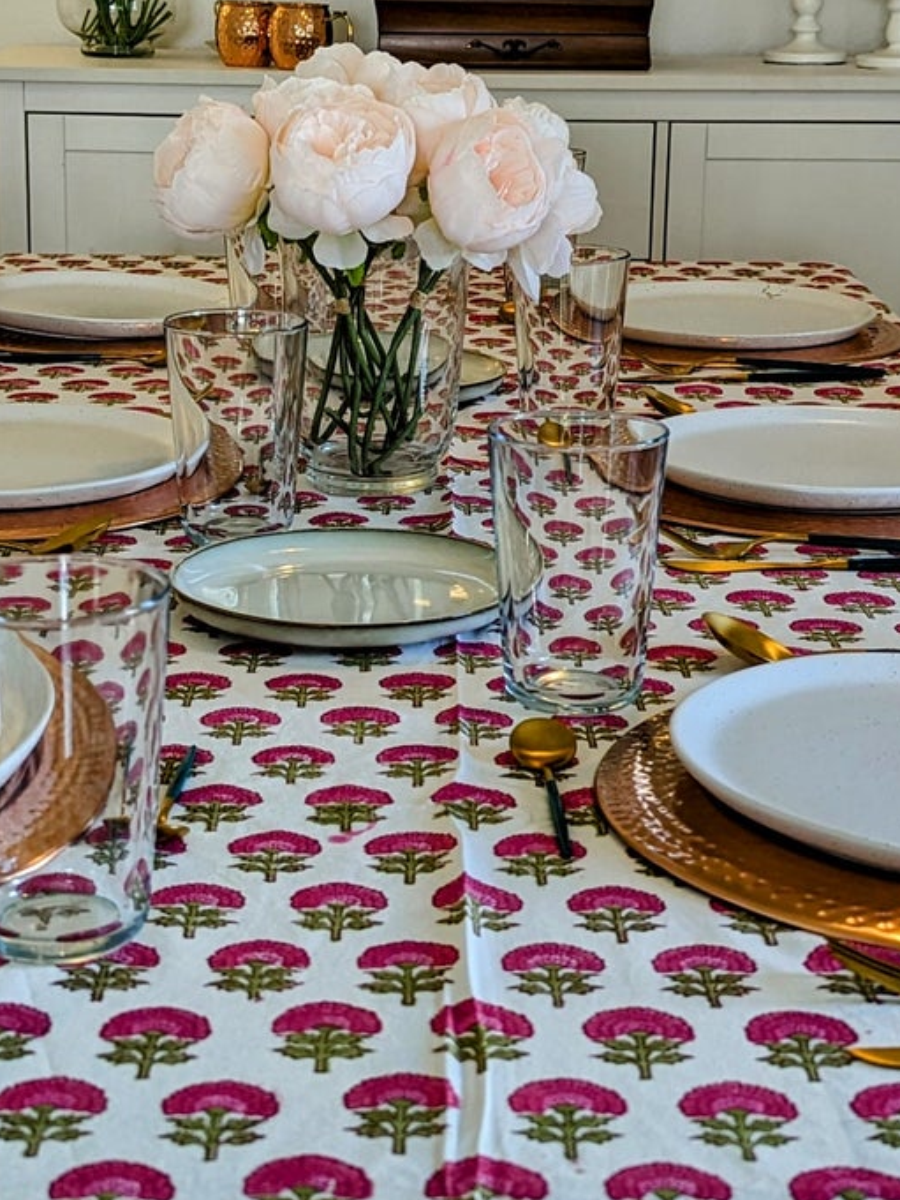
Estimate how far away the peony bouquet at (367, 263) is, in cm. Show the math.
Endpoints: (201, 102), (420, 489)
Physical size ≈ 27.1 cm
Apparent size = √((420 - 201)² + (489 - 102)²) = 445 px
Focal length ≈ 2370 px
Depth = focal length · physical size / apparent size = 2370 · 27.1 / 445 = 144.3 cm
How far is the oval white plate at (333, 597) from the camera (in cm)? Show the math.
Endpoints: (174, 588), (497, 588)
Physical size ≈ 18.6 cm
Apparent size = 497 - 174 = 323 px
Depth = focal length · physical size / apparent size = 2370 · 18.6 / 323 = 136.5 cm
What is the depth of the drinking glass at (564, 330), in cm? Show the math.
Endpoints: (576, 248), (576, 411)
Physical size ≈ 11.6 cm
Apparent size = 411 - 248 = 163 px
Depth = focal length · physical size / apparent size = 2370 · 11.6 / 163 = 168.7 cm
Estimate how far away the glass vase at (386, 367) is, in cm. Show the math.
Endpoints: (395, 241), (395, 496)
Physical size ≈ 16.7 cm
Apparent size = 496 - 241 = 255 px
Depth = focal length · physical size / apparent size = 2370 · 16.7 / 255 = 155.2 cm
